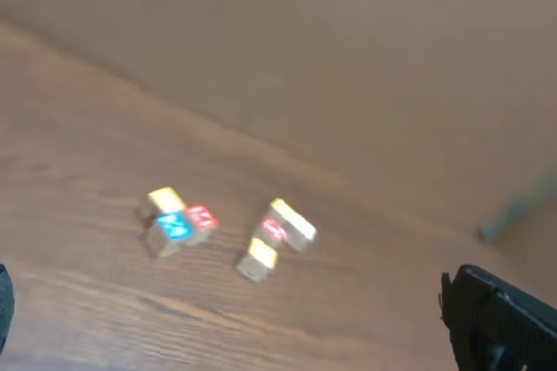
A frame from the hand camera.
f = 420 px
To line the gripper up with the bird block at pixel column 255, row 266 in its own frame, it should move 3.4 centimeters right and 25.8 centimeters down.
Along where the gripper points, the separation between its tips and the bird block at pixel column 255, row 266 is 28.3 centimeters.
